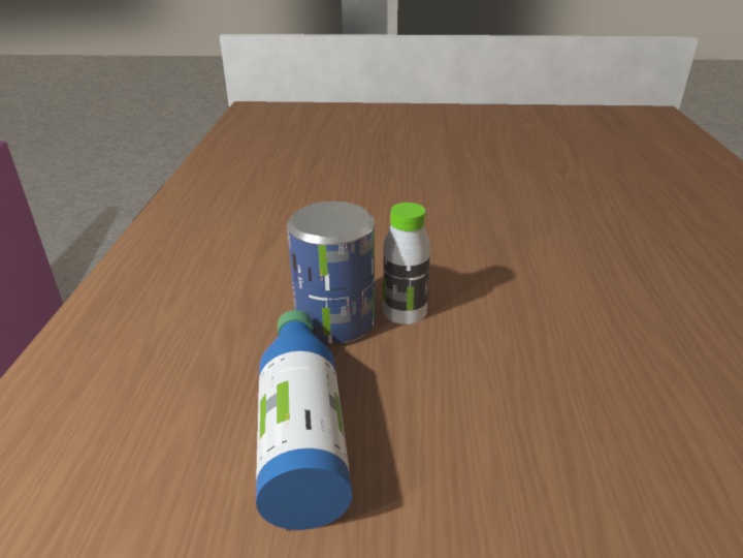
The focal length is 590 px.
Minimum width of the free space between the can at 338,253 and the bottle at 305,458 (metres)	0.005
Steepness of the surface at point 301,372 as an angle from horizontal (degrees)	7
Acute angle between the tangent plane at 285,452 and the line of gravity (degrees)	72
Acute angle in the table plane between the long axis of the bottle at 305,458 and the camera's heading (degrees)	8
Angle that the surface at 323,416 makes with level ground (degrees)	34
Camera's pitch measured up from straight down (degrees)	57
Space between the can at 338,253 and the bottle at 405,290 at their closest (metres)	0.010
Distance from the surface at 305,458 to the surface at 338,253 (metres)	0.178
